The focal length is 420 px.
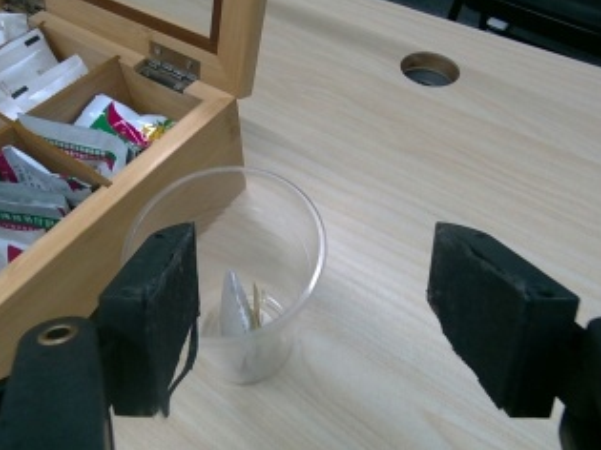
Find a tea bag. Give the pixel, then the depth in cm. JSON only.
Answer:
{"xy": [241, 309], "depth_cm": 17.0}

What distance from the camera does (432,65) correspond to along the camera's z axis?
1.236 feet

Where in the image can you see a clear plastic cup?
[243, 271]

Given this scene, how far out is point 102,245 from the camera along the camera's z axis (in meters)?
0.180

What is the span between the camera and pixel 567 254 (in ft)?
0.848

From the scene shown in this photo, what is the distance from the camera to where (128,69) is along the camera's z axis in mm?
235

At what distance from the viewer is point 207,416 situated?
0.646 ft

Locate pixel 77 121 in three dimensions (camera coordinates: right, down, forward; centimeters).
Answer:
(-12.6, -5.8, 22.5)

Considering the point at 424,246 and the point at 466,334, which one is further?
the point at 424,246

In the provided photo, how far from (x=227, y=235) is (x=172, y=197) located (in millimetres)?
99

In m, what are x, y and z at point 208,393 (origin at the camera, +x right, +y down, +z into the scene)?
(-0.045, 0.084, 0.203)

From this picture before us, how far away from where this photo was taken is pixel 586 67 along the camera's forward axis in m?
0.372

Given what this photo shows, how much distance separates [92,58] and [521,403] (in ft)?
0.895

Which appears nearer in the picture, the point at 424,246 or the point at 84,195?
the point at 84,195

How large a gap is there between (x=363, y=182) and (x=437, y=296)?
0.639 feet

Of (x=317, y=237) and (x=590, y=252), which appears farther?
(x=590, y=252)

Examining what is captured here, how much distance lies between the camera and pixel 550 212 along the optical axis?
0.276m

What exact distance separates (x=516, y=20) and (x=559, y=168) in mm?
796

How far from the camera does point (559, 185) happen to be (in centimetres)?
29.0
